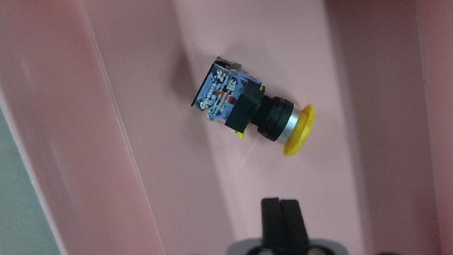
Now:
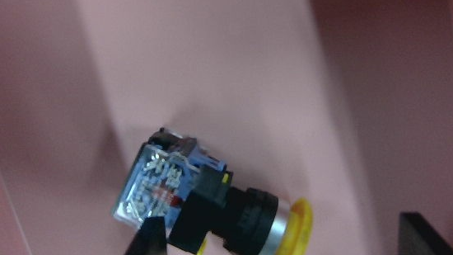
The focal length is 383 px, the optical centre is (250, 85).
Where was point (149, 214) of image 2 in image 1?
[215, 107]
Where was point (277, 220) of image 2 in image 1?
[292, 115]
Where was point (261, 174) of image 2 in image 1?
[282, 90]
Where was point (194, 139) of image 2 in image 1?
[240, 65]
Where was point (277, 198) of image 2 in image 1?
[292, 103]
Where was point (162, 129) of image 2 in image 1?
[219, 57]
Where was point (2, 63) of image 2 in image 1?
[115, 9]
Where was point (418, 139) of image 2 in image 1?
[387, 72]
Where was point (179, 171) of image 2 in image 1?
[234, 81]
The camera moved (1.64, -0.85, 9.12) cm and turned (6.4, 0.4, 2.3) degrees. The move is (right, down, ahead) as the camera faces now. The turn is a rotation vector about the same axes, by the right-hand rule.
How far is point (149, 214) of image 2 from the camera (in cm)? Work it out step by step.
Match in image 1: (215, 107)
Lens distortion: small
Corrected for the turn = (215, 107) rotated by (-6.4, -0.4, -2.3) degrees = (214, 152)
Parallax in x = 214 - 149 = 65 px
Pixels from centre = 214 - 250 = -36 px
Depth = (focal length · move right - pixels from centre · move ahead) / parallax = (383 · 1.64 - (-36) · 9.12) / 65 = (628.12 - (-328.32)) / 65 = 956.44 / 65 = 14.7 cm
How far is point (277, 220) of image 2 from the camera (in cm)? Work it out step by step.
Match in image 1: (292, 115)
Lens distortion: small
Corrected for the turn = (292, 115) rotated by (-6.4, -0.4, -2.3) degrees = (292, 157)
Parallax in y = 157 - 220 = -63 px
Pixels from centre = 157 - 85 = 72 px
Depth = (focal length · move down - pixels from centre · move ahead) / parallax = (383 · (-0.85) - 72 · 9.12) / (-63) = (-325.55 - 656.64) / (-63) = -982.19 / (-63) = 15.6 cm
